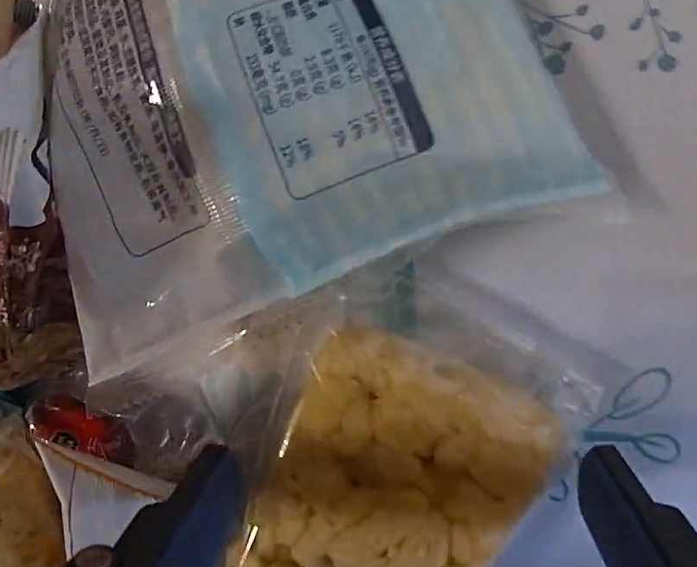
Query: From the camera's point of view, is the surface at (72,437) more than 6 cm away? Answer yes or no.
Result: yes
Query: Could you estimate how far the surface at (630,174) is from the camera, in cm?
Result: ~12.0 cm
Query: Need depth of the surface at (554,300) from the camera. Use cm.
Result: ~13.0 cm
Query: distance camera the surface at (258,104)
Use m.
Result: ~0.109 m
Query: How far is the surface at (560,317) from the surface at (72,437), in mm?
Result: ~148 mm
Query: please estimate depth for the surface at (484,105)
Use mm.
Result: ~111 mm
